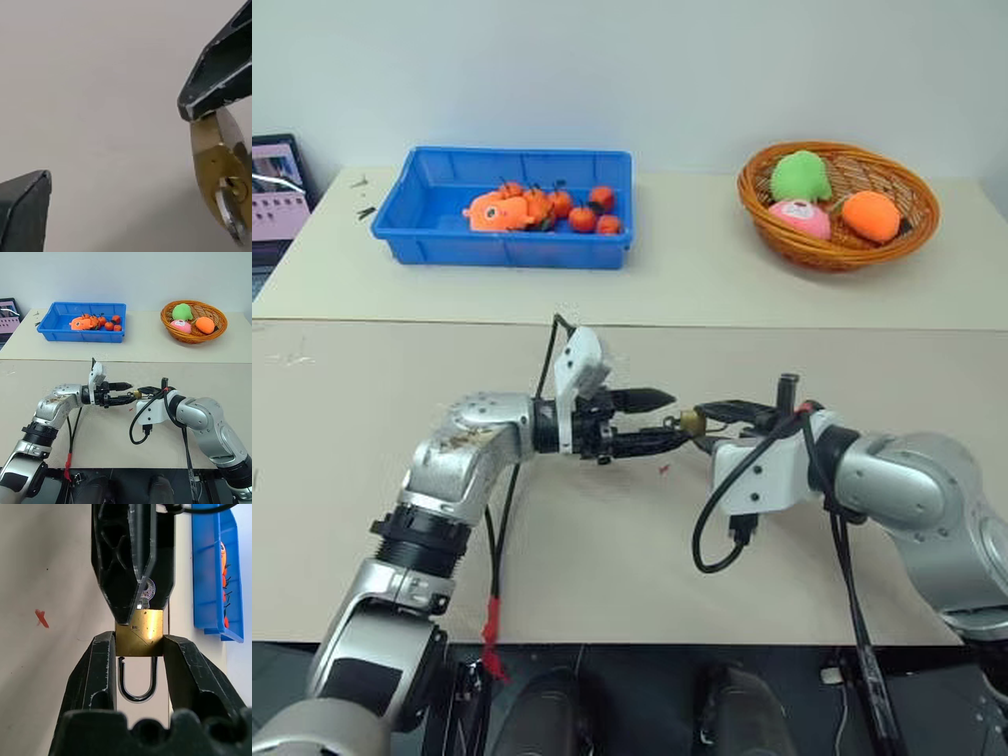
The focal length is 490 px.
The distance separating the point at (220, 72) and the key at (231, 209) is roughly 2.9 cm.
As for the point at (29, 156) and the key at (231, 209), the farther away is the point at (29, 156).
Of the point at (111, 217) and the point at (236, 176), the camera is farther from the point at (111, 217).
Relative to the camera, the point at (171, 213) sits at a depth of 21.7 cm.
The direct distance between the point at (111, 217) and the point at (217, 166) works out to 11.4 cm.
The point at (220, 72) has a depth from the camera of 10.1 cm.
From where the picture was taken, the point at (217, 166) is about 9.7 cm away.
